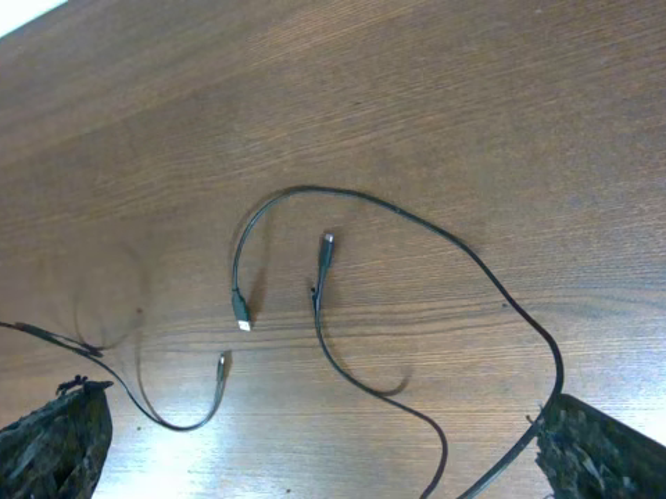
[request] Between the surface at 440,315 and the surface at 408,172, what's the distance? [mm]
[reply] 127 millimeters
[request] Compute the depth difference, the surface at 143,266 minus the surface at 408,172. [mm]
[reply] The gap is 115 millimeters.
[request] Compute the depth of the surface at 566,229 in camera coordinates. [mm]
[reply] Depth: 350 millimeters.
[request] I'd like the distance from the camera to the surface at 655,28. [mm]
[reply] Approximately 318 millimeters.
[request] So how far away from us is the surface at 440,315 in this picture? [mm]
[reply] The depth is 391 millimeters.
